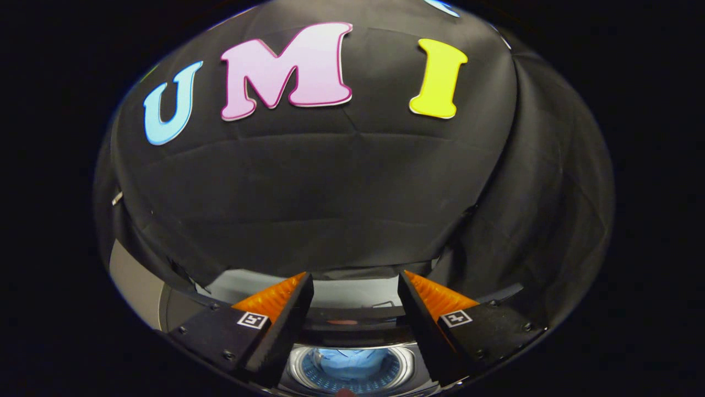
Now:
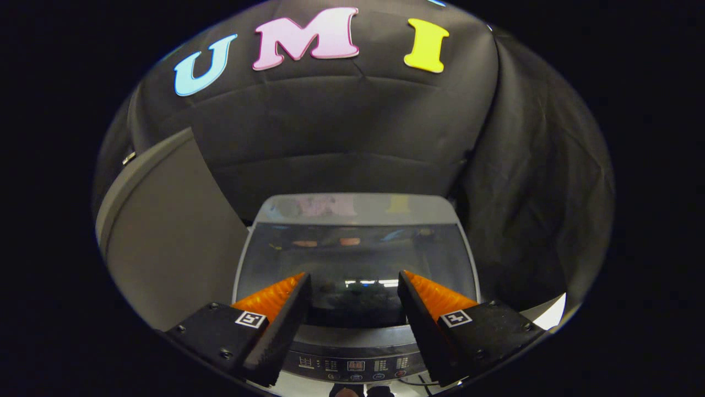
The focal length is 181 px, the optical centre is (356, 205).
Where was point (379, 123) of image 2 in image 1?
[375, 189]
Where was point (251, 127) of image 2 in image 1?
[231, 190]
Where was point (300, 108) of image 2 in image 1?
[282, 173]
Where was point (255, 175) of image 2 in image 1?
[243, 236]
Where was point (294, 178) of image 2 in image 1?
[284, 241]
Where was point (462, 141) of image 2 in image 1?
[465, 196]
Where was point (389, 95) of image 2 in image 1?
[388, 155]
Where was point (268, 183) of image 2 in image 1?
[258, 244]
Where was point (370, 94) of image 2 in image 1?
[366, 154]
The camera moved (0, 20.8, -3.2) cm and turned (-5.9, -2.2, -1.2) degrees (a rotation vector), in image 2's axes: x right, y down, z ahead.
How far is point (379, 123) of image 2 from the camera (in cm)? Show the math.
In image 1: (375, 189)
Lens distortion: too large to triangulate
Estimated depth ≈ 54.8 cm
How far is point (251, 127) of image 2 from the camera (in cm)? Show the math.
In image 1: (231, 190)
Lens distortion: too large to triangulate
Estimated depth ≈ 50.9 cm
